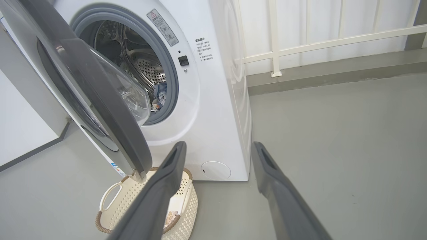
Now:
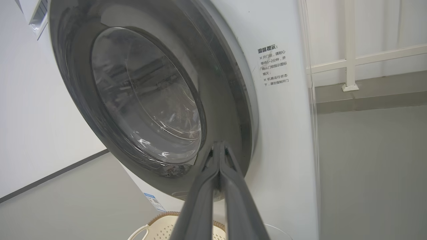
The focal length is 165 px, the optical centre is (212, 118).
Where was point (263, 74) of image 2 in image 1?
[199, 54]
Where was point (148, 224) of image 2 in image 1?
[121, 181]
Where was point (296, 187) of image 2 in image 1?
[225, 126]
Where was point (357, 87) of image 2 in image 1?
[280, 73]
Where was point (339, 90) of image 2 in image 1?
[268, 76]
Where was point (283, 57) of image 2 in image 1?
[208, 45]
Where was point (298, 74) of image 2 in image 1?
[216, 54]
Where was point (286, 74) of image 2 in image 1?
[211, 54]
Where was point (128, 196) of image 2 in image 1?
[92, 176]
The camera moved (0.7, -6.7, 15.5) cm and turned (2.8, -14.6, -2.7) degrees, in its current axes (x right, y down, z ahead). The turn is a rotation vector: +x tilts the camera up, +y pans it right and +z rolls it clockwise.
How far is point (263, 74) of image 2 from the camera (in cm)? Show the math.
In image 1: (199, 54)
Lens distortion: small
Corrected for the turn = (199, 54) rotated by (-2.8, 14.6, 2.7) degrees = (244, 63)
Parallax in x = 244 - 263 = -19 px
Pixels from centre = 244 - 212 = 32 px
Depth = (focal length × move right - pixels from centre × move ahead) / parallax = (165 × 0.7 - 32 × 15.5) / (-19) = (115.5 - 496) / (-19) = -380.5 / (-19) = 20.0 cm
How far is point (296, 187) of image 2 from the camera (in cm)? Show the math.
In image 1: (225, 126)
Lens distortion: small
Corrected for the turn = (225, 126) rotated by (-2.8, 14.6, 2.7) degrees = (269, 136)
Parallax in y = 136 - 187 = -51 px
Pixels from centre = 136 - 118 = 18 px
Depth = (focal length × move down - pixels from centre × move ahead) / parallax = (165 × (-6.7) - 18 × 15.5) / (-51) = (-1105.5 - 279) / (-51) = -1384.5 / (-51) = 27.1 cm
